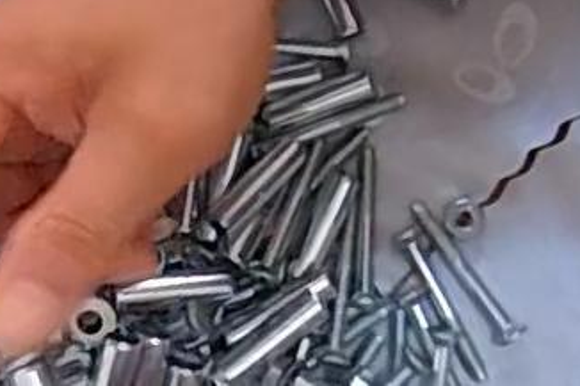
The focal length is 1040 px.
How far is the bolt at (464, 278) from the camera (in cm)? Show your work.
Edge pixels: (409, 207), (515, 340)
True size ≈ 5.8 cm
Apparent size = √((515 - 409)² + (340 - 207)²) = 170 px
Depth = focal length × true size / apparent size = 1040 × 5.8 / 170 = 35.5 cm
